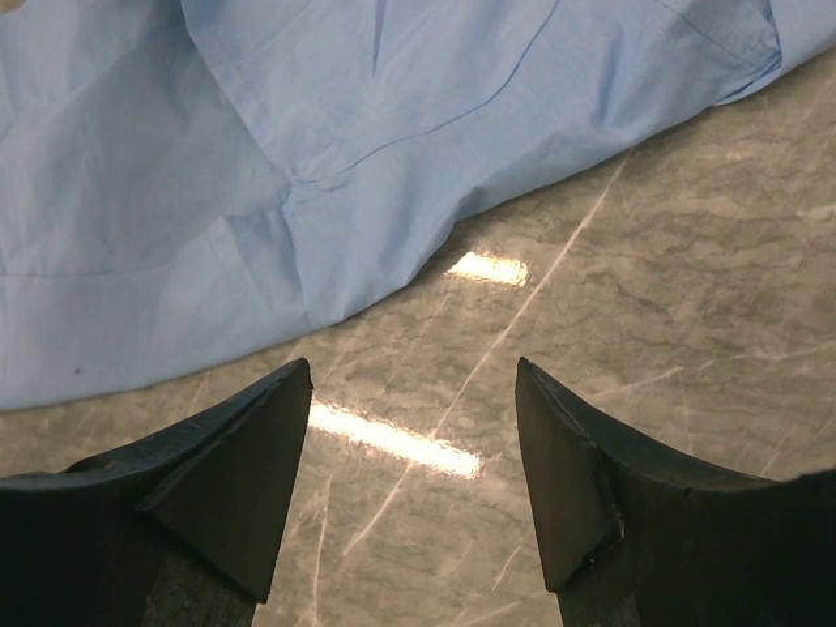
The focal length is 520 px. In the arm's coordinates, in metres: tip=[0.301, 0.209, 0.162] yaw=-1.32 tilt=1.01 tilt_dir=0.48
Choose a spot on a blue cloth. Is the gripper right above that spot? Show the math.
Blue cloth: pixel (230, 173)
Spot straight below the gripper: (513, 367)
Error right in the picture ≈ -0.197 m
Error up in the picture ≈ 0.136 m
Picture right, in the arm's axes = (cos(yaw), sin(yaw)) = (cos(-1.32), sin(-1.32)) = (0.248, -0.969)
Picture up, in the arm's axes = (-sin(yaw), cos(yaw)) = (0.969, 0.248)
Move = error right × picture right + error up × picture up = -0.197 × (0.248, -0.969) + 0.136 × (0.969, 0.248) = (0.083, 0.225) m
Target = tip + move = (0.301, 0.209) + (0.083, 0.225) = (0.384, 0.434) m
Length of the move = √(0.083² + 0.225²) = 0.240 m
Lined up (within 0.02 m)? 0.240 ≥ 0.02, so no
